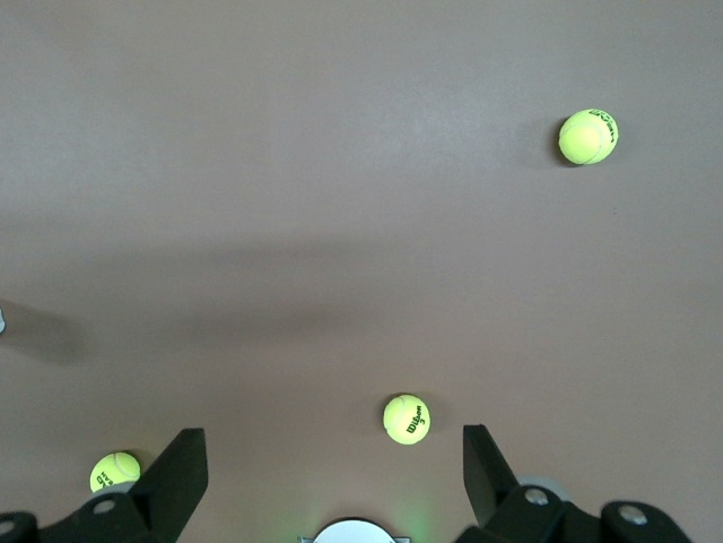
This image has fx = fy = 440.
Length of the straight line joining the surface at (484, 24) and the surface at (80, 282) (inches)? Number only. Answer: 26.3
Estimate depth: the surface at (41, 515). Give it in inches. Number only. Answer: 29.0
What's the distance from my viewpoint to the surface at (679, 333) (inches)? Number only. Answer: 25.0
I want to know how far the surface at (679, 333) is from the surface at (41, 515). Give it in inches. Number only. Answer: 41.9
